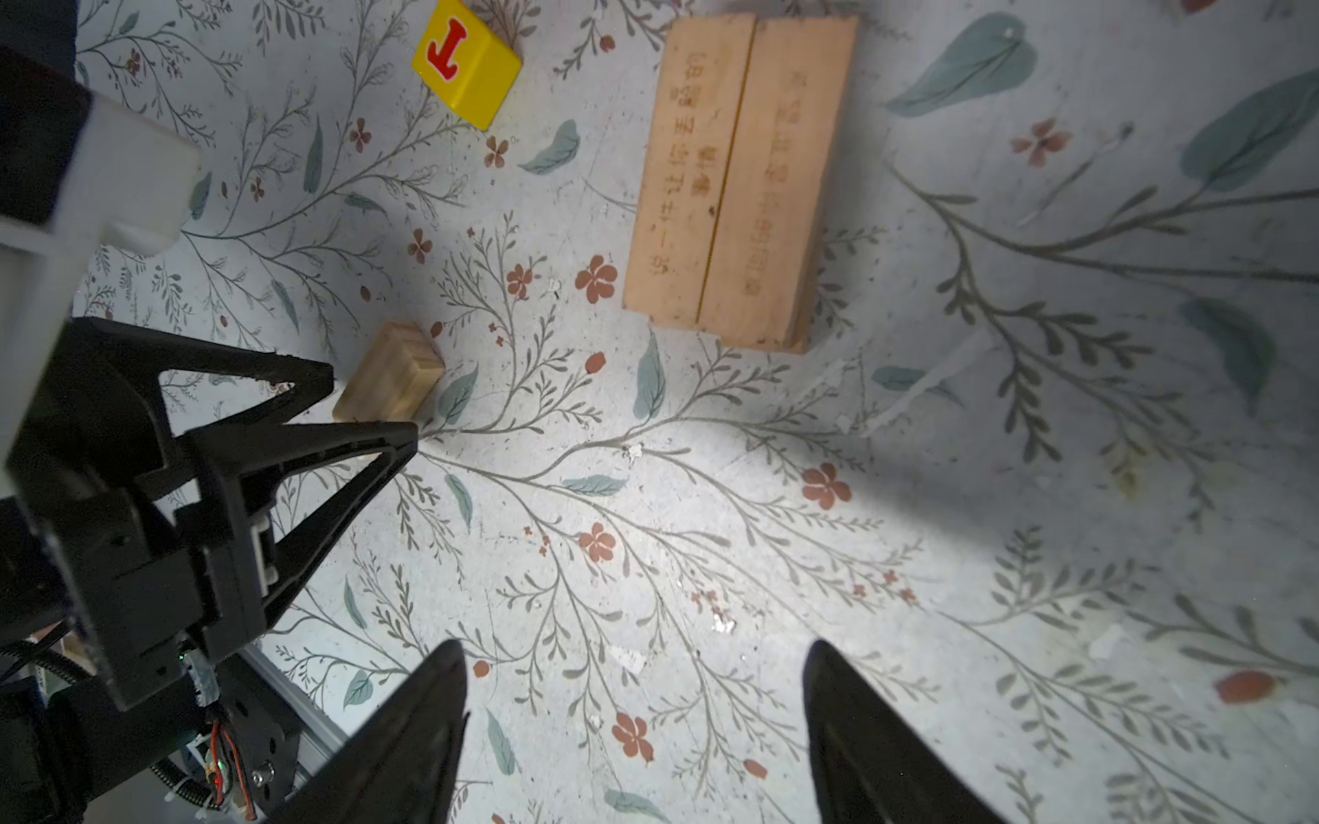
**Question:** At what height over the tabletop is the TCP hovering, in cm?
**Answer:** The tips are 7.6 centimeters up.

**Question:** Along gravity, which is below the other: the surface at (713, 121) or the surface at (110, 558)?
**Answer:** It's the surface at (713, 121).

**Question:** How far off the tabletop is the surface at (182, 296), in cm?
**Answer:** It's 0.0 centimeters up.

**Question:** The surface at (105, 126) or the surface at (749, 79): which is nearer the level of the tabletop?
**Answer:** It's the surface at (749, 79).

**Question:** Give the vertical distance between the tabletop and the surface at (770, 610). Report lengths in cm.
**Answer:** Its height is 0.0 centimeters.

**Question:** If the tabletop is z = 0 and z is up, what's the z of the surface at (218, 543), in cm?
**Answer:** Its height is 9.0 centimeters.

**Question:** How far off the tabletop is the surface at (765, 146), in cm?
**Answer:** Its height is 2.9 centimeters.

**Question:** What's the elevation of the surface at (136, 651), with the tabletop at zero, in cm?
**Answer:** It's 10.6 centimeters up.

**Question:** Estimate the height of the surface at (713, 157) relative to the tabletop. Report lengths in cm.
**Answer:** Its height is 2.9 centimeters.

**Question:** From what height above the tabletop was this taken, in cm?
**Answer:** The camera is at 15.6 centimeters.

